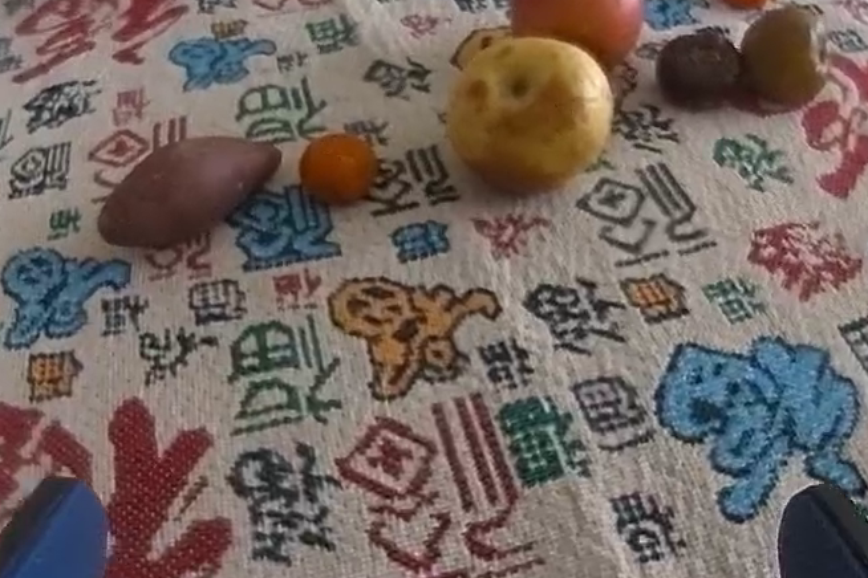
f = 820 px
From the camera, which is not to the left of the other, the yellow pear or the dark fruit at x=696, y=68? The dark fruit.
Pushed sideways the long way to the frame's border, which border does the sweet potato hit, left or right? Right.
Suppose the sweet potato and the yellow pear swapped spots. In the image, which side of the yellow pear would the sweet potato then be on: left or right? Right.
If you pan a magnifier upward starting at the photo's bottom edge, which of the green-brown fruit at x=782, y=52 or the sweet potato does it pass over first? The sweet potato.
